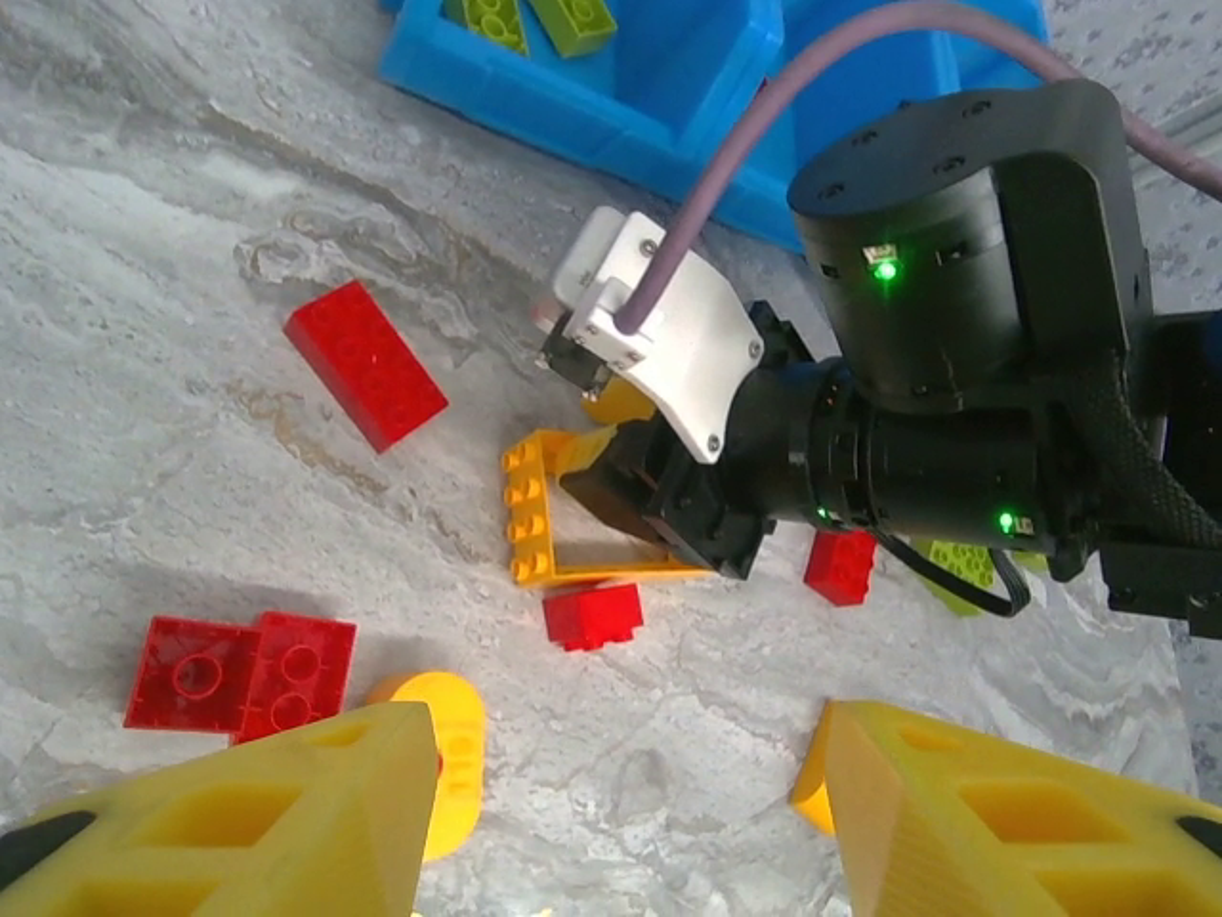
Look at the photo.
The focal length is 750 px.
Reading the objects left to right like words in a sentence, does the green brick seen at (579, 27) come after or before the red block seen at (340, 333)?
After.
Ignoring the half of the frame that the red block seen at (340, 333) is missing from, which half remains to look at, left or right?
Left.
